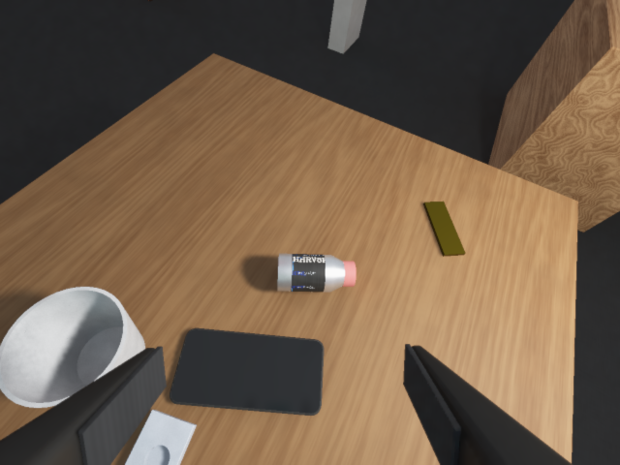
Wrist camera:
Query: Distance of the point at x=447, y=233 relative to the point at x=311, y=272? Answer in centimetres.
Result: 21.2 cm.
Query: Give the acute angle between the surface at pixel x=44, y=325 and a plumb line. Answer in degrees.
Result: 11 degrees.
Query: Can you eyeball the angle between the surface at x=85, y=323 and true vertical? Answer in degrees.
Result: 10 degrees.
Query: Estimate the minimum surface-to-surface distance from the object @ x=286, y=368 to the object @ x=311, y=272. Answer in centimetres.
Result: 4.7 cm.
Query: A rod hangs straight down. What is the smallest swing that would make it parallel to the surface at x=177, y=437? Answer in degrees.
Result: 90 degrees.
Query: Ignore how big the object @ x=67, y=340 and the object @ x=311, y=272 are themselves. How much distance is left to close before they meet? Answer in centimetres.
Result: 14.0 cm.
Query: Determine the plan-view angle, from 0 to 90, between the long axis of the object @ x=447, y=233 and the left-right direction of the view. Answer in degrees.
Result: 84 degrees.
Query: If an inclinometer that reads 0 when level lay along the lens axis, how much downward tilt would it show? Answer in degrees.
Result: 58 degrees.
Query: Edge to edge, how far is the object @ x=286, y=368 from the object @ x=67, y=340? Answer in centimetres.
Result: 3.5 cm.
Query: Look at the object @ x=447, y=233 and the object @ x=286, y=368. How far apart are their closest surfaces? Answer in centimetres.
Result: 20.2 cm.
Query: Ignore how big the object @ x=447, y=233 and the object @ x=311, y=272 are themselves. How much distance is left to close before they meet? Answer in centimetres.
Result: 13.3 cm.
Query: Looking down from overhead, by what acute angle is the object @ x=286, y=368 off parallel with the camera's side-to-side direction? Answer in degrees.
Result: 4 degrees.
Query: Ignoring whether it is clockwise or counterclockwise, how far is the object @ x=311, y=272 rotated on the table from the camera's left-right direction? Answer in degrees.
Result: 1 degree.
